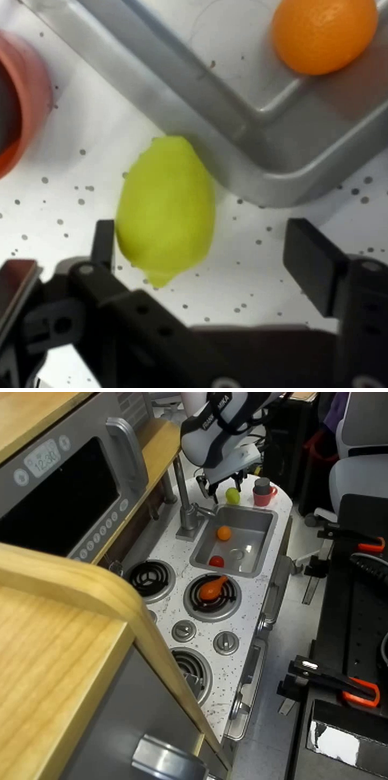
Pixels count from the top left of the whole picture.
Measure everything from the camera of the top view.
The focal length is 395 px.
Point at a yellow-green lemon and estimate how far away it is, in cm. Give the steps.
Pixel: (166, 207)
Edge pixels: (117, 211), (214, 211)
Span in pixels = 214 - 117 = 97 px
Physical span ≈ 3.7 cm
Distance from the camera = focal length · physical span / span in pixels = 395 · 3.7 / 97 = 15.1 cm
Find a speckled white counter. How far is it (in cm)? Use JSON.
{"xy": [8, 237], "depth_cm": 20.1}
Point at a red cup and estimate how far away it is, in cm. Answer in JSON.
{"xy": [29, 91], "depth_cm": 13.2}
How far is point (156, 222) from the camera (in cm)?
14.1
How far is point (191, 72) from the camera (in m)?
0.199
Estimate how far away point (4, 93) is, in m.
0.126
